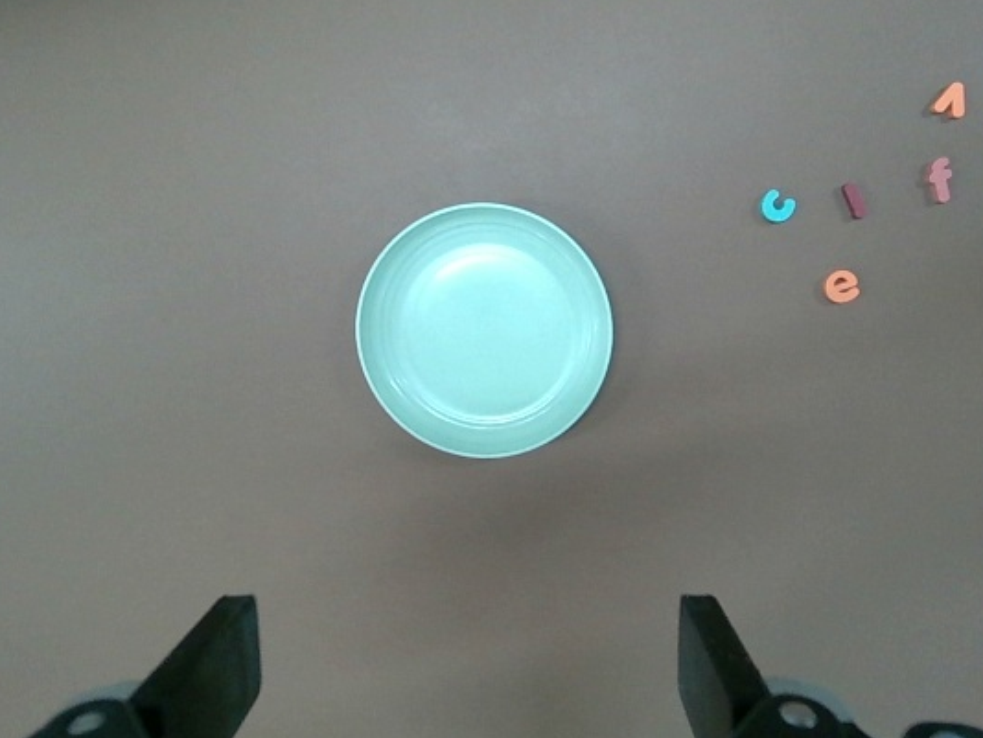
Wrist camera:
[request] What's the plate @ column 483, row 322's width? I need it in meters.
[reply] Looks like 0.20 m.
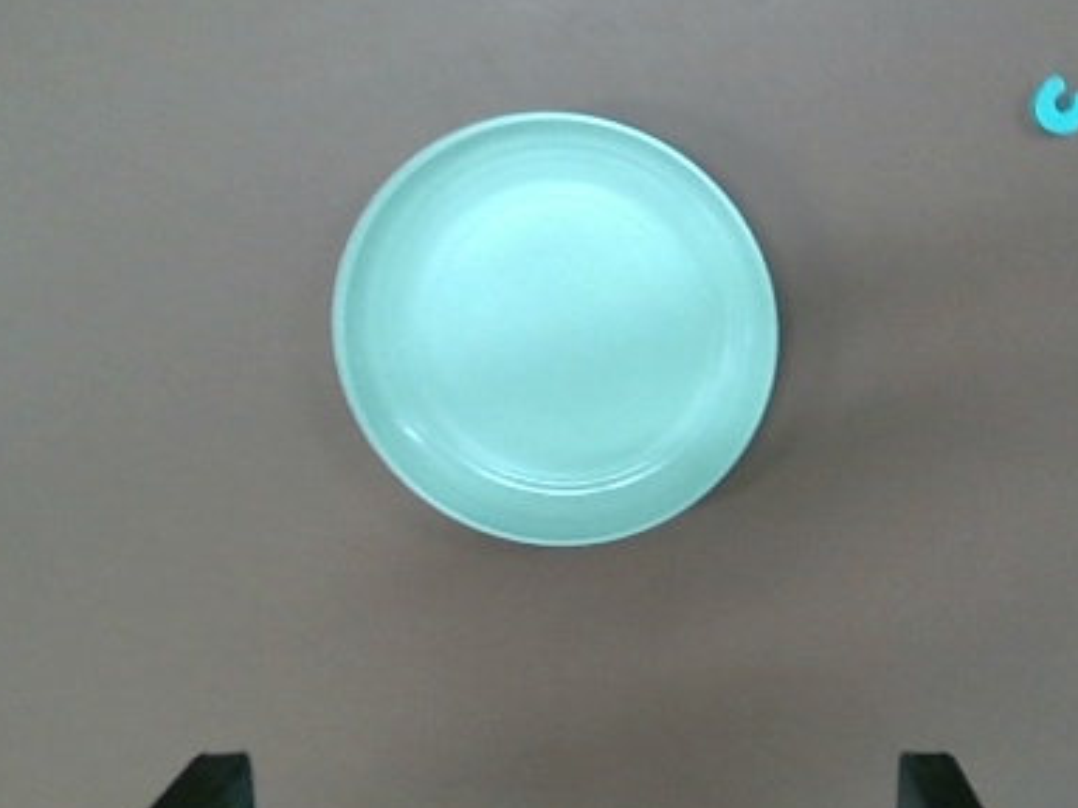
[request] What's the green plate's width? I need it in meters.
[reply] Looks like 0.20 m.
